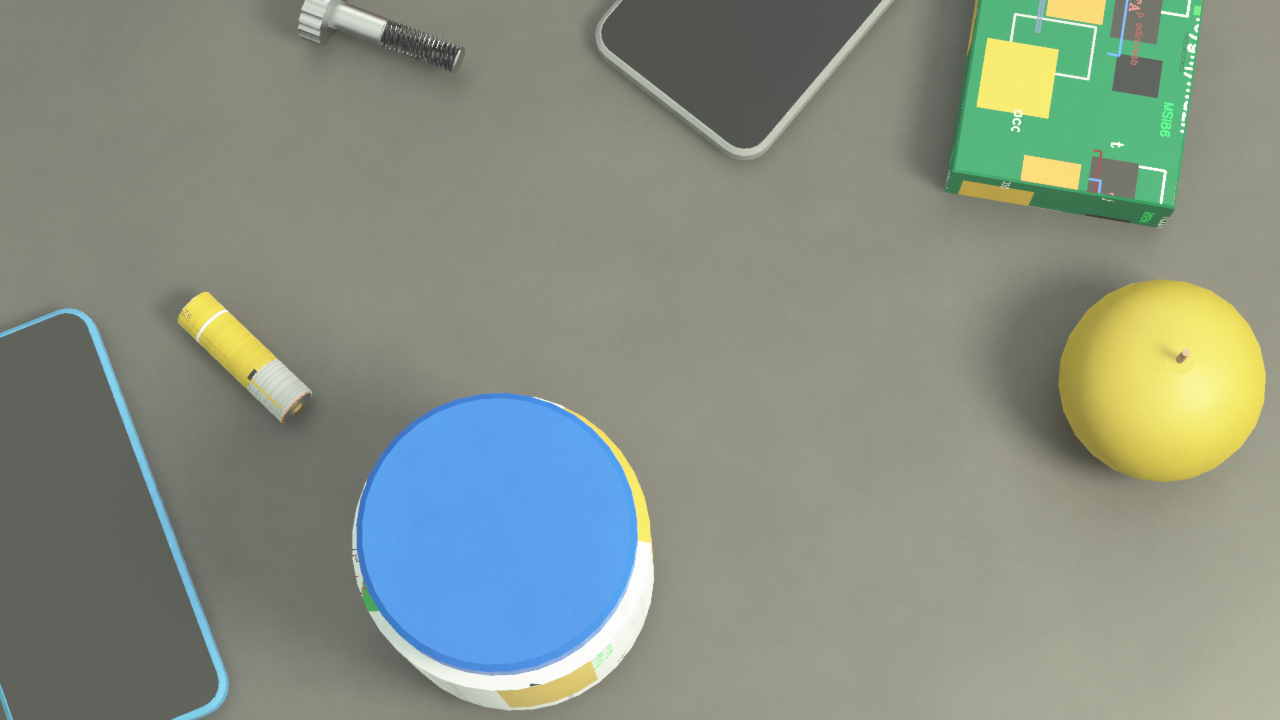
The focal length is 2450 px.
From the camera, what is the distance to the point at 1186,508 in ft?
2.634

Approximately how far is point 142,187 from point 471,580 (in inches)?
8.48

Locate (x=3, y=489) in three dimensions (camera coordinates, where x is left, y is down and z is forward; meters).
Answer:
(0.209, 0.043, 0.803)

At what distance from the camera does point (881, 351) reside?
32.15 inches

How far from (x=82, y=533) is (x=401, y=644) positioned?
0.141m

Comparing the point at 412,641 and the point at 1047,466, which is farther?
the point at 1047,466

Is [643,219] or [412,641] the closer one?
[412,641]

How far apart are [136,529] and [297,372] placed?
0.074 m

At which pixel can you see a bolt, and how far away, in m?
(375, 31), 0.828 m

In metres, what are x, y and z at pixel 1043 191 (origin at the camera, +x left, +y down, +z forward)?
(-0.133, -0.056, 0.808)

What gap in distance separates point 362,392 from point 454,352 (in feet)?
0.110

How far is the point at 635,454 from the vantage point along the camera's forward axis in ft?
2.659

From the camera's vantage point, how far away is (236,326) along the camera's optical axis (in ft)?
2.658

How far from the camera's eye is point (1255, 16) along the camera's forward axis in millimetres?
840

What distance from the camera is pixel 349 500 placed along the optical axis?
31.84 inches

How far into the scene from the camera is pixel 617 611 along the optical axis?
28.29 inches

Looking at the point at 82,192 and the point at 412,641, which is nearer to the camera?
the point at 412,641

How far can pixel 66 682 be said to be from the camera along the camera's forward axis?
31.06 inches

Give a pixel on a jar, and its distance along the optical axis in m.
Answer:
(505, 550), 0.706 m
